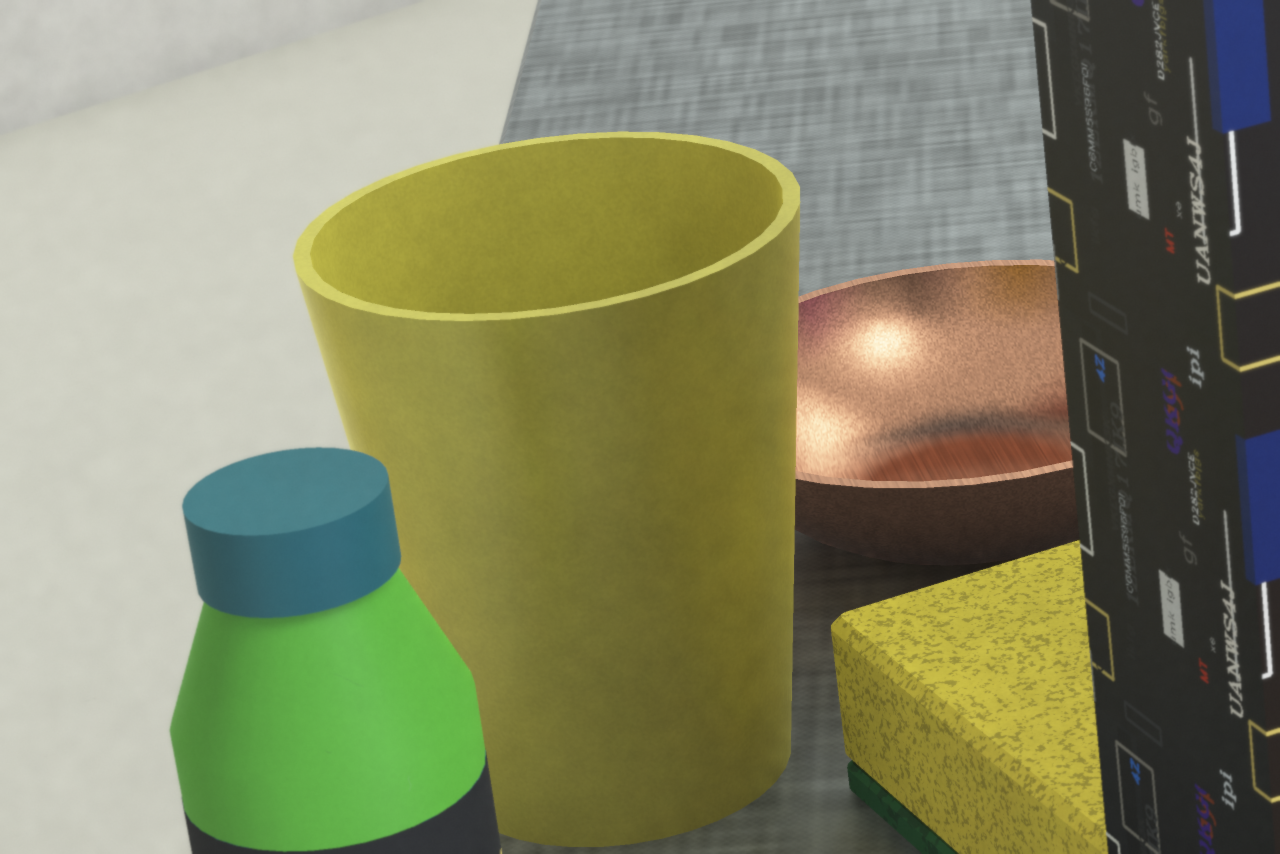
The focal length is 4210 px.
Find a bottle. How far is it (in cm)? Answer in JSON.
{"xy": [320, 674], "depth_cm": 60.0}
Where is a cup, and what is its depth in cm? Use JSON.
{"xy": [587, 456], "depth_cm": 69.7}
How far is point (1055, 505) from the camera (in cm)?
79.0
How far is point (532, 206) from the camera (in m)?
0.764
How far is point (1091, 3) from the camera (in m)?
0.562
